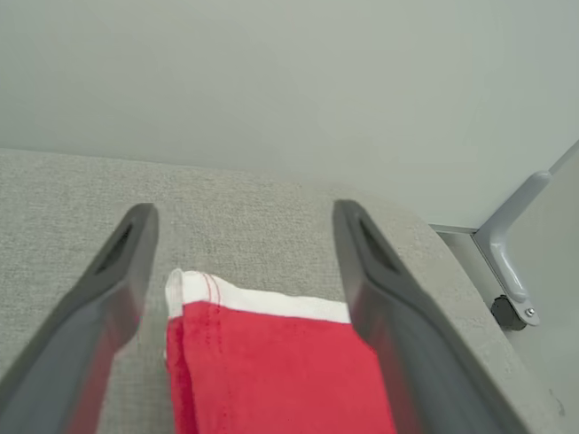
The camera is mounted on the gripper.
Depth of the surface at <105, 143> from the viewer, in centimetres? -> 59.3 centimetres
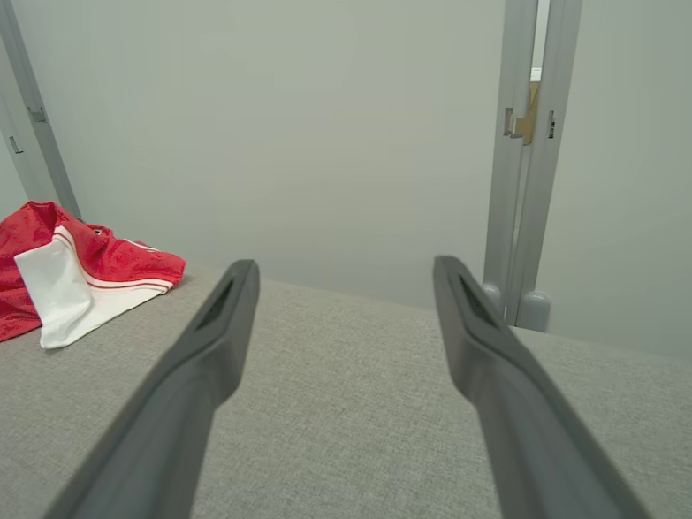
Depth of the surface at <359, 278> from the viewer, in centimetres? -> 78.0 centimetres
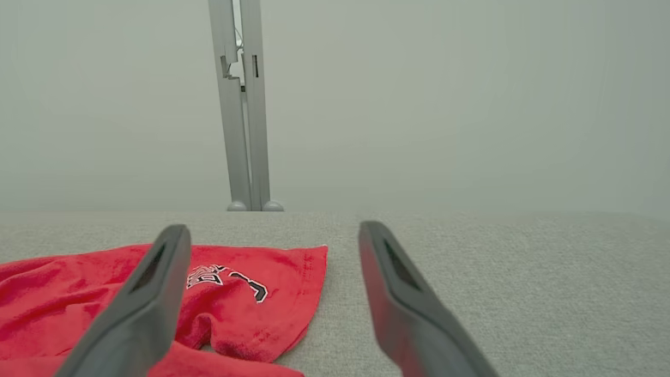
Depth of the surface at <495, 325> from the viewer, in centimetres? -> 31.2 centimetres
